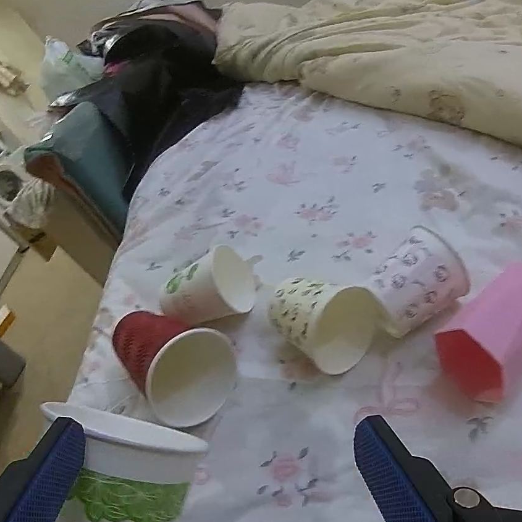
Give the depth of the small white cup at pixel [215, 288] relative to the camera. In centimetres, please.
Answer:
33.8 centimetres
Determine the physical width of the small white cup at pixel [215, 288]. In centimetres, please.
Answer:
5.9 centimetres
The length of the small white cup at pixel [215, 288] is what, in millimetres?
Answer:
97 millimetres
